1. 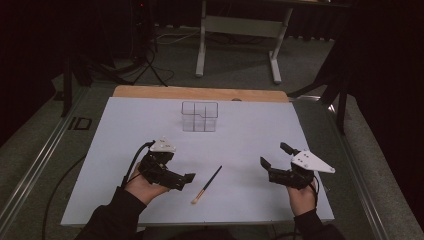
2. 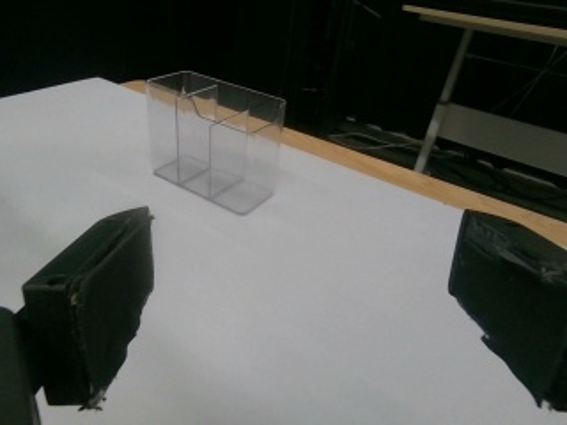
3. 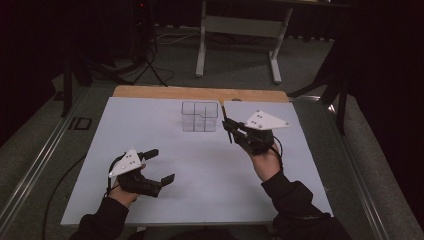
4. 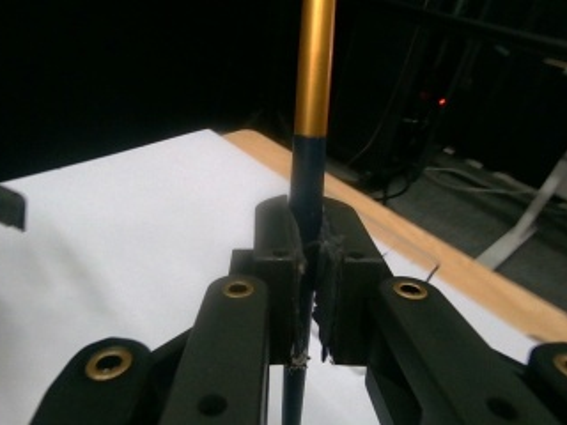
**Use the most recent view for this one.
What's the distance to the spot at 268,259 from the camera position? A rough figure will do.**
around 7 centimeters

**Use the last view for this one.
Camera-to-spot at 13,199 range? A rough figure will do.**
around 23 centimeters

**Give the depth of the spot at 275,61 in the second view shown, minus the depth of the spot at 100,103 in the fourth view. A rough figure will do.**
33 centimeters

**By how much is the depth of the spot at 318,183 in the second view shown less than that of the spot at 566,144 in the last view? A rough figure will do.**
138 centimeters

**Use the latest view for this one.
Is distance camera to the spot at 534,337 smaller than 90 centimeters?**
yes

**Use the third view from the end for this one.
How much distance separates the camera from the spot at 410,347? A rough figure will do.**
around 27 centimeters

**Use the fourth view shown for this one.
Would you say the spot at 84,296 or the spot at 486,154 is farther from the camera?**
the spot at 486,154

